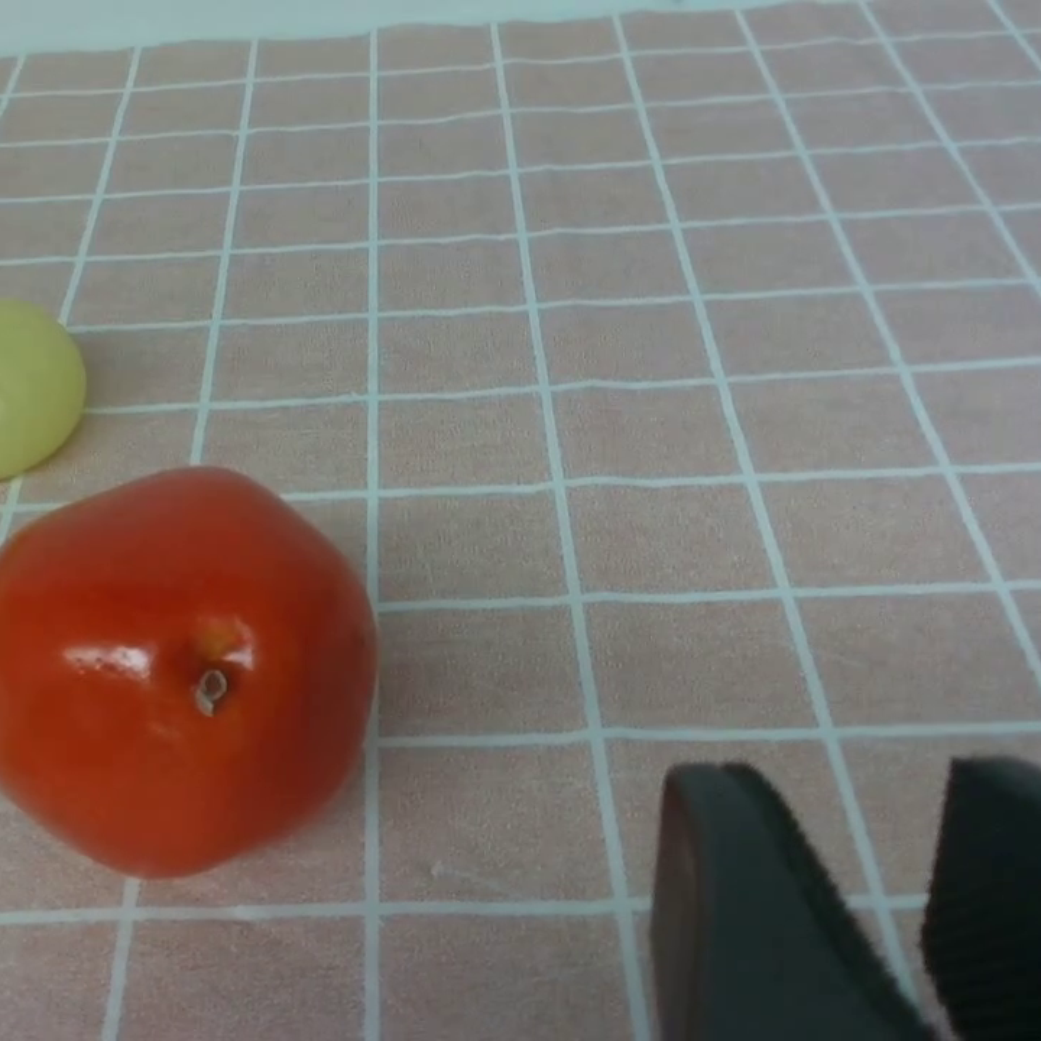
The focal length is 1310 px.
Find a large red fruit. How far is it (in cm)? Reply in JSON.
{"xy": [172, 616], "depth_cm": 22.1}
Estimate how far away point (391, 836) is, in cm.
27.2
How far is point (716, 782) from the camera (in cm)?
10.5
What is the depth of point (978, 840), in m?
0.109
